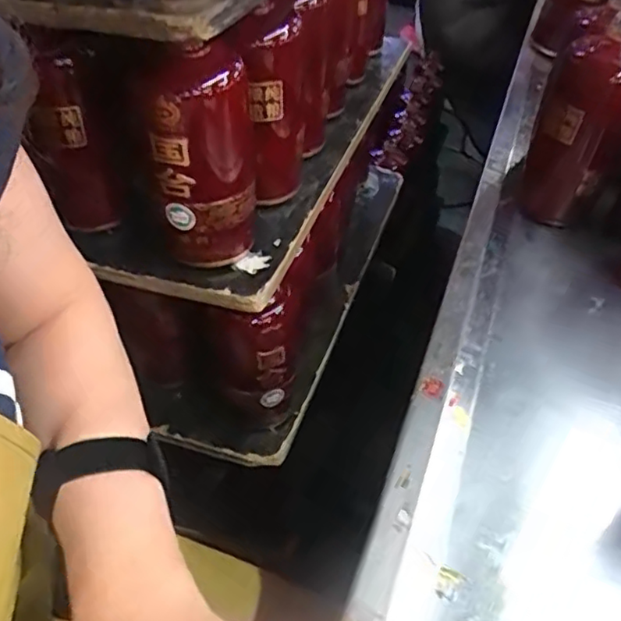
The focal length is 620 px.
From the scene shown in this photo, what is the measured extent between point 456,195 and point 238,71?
1324 mm

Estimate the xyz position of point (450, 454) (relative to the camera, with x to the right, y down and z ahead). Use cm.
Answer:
(9.5, 9.8, 42.0)

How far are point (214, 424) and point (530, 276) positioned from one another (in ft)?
1.166

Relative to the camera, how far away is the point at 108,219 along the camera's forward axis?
1.792 feet

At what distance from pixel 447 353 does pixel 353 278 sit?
359 millimetres

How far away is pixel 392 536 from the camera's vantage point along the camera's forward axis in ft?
1.239

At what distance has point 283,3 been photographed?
50.1cm

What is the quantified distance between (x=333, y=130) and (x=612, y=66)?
297 mm

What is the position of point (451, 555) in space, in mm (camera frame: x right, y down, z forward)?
(85, 148, 371)

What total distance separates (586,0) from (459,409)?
0.757 m

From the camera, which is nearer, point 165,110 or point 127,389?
point 127,389

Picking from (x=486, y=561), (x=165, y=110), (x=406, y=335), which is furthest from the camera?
(x=406, y=335)

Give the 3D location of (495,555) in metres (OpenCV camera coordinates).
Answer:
(0.113, 0.149, 0.377)

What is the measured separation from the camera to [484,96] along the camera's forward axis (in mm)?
1297

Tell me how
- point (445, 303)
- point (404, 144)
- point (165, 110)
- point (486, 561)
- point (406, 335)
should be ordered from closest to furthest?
point (486, 561) < point (165, 110) < point (445, 303) < point (404, 144) < point (406, 335)

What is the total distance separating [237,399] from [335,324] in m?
0.196

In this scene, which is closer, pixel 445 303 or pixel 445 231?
pixel 445 303

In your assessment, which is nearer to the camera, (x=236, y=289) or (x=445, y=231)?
(x=236, y=289)

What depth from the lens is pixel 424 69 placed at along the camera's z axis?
1.467m

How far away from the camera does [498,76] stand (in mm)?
1188

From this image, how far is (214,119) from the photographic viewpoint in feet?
1.508

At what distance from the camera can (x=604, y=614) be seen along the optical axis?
49.2cm

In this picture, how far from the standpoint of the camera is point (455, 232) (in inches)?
68.37
